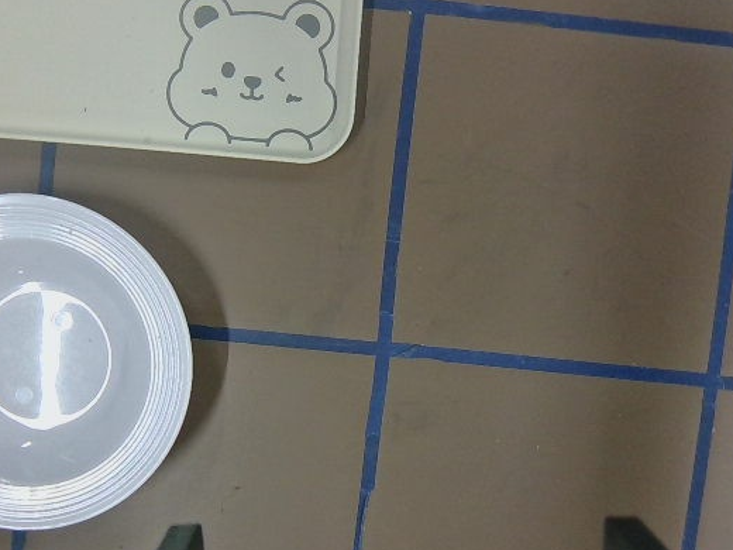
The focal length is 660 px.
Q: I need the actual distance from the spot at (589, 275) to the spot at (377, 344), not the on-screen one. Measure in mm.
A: 158 millimetres.
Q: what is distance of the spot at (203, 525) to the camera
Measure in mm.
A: 464 millimetres.
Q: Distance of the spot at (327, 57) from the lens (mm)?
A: 454 millimetres.
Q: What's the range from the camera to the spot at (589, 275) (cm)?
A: 46.8 centimetres.
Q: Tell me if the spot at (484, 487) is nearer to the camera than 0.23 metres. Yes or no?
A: No.
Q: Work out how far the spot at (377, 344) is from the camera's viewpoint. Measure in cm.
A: 46.4 centimetres.
